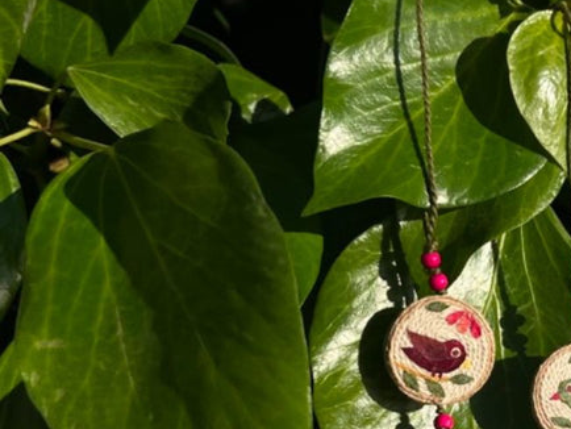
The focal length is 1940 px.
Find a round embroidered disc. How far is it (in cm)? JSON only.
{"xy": [440, 350], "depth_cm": 64.5}
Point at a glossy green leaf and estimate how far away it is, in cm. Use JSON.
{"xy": [169, 320], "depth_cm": 57.9}
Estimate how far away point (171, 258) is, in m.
0.58
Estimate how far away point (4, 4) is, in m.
0.59
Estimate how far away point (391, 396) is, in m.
0.66
